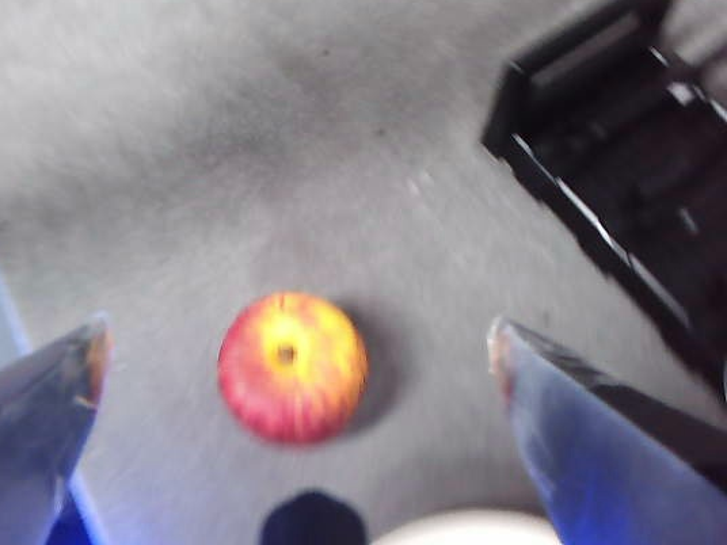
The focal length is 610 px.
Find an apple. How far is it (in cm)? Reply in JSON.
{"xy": [293, 366], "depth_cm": 27.1}
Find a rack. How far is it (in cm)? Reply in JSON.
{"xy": [620, 152], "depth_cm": 34.1}
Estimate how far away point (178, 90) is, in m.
0.418
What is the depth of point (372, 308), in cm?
34.4
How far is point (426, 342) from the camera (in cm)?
33.4
